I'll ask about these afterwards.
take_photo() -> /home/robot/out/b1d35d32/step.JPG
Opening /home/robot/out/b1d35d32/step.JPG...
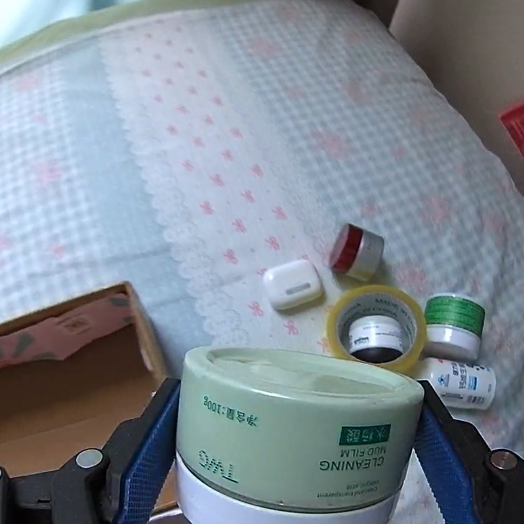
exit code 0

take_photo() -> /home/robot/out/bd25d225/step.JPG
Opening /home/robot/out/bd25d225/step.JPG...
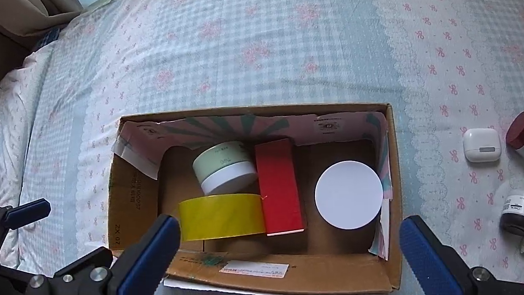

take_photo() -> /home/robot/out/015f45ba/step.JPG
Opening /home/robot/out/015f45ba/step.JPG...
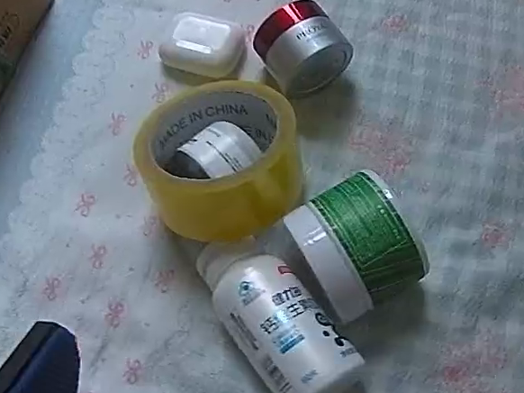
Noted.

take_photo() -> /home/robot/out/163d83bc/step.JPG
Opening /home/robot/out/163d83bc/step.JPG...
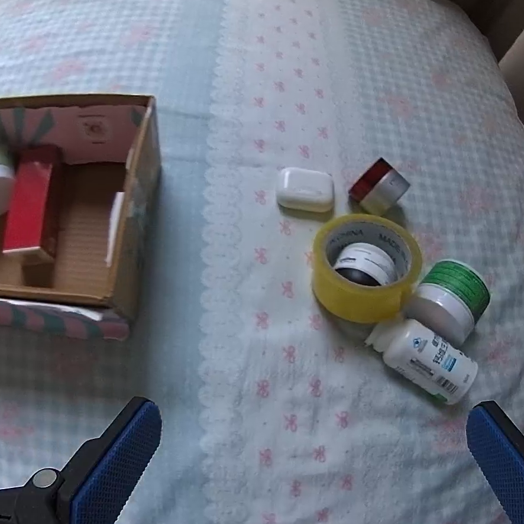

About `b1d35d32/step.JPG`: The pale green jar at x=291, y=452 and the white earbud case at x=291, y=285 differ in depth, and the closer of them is the pale green jar.
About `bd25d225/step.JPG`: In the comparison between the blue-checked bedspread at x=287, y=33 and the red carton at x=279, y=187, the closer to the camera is the red carton.
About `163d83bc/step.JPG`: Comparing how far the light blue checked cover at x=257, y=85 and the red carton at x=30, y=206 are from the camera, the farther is the light blue checked cover.
